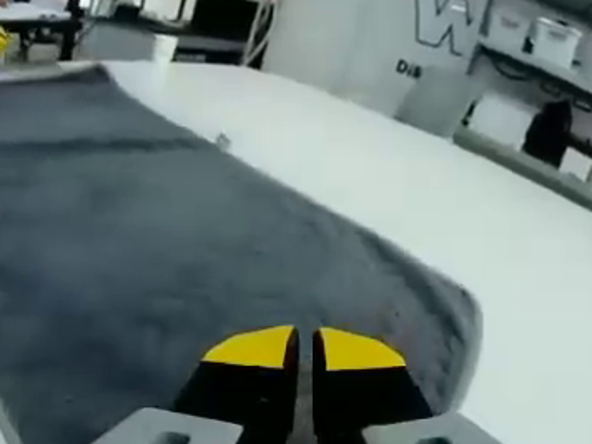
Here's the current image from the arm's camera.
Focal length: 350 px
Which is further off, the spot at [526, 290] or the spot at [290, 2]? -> The spot at [290, 2].
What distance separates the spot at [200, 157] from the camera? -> About 15.6 inches.
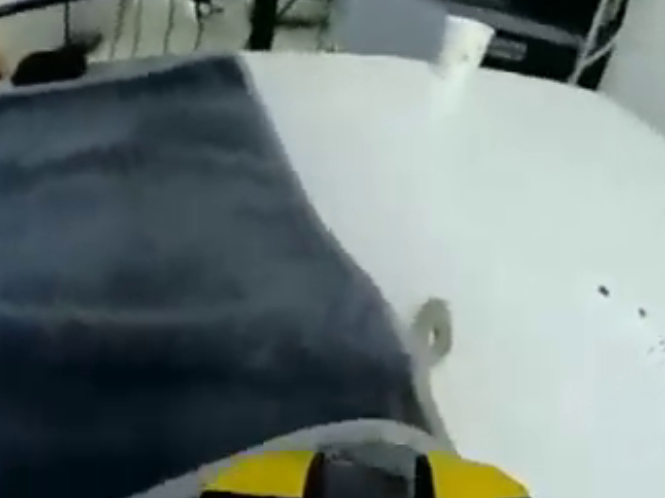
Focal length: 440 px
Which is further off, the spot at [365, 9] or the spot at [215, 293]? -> The spot at [365, 9].
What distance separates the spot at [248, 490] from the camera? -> About 3.2 inches.
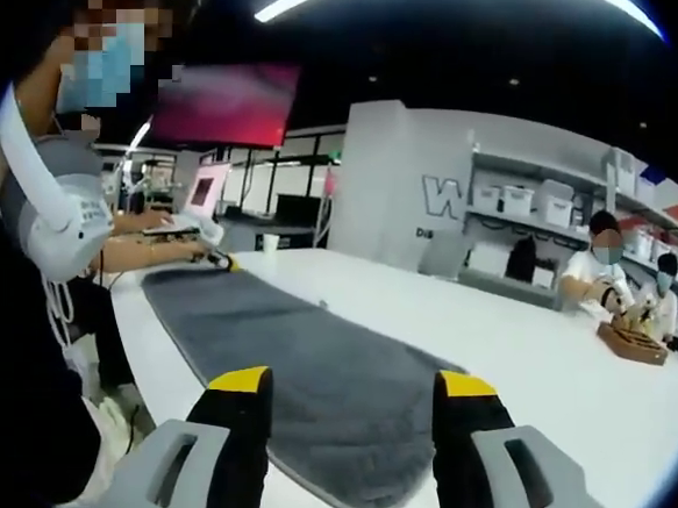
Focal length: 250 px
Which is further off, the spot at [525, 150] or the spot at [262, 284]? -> The spot at [525, 150].
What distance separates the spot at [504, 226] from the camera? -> About 89.1 inches.
